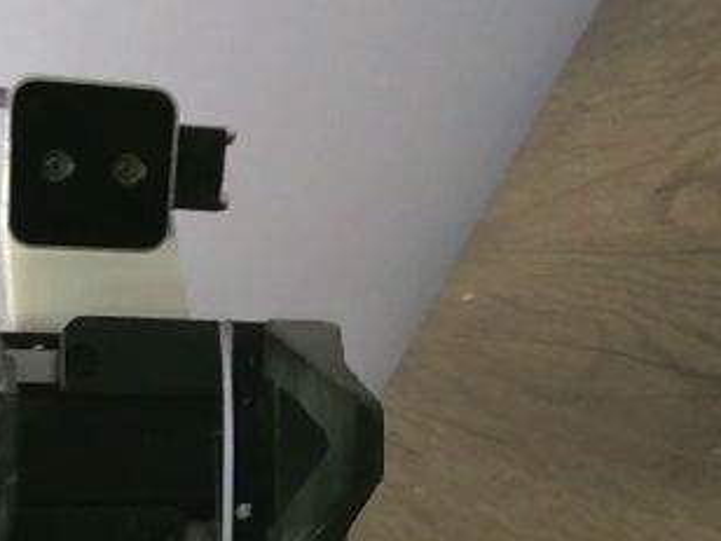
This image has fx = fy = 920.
1. Let me know whether point (422, 305) is farther from the camera than 200 cm. Yes or no?
No.
2. Depth check: is point (534, 3) in front of point (537, 523) from the camera's point of view? Yes or no?
No.
3. How much distance separates the camera from point (108, 523)? Round it.
Roughly 22 cm.
4. I want to know how far point (408, 146) is from the camera. Round it.
Looks like 78 cm.
5. Which is farther out, point (422, 244) or point (548, 500)?
Point (422, 244), it's more distant.
6. How far apart are point (534, 3) and point (108, 523) in real space, point to point? Round it.
Somewhere around 70 cm.
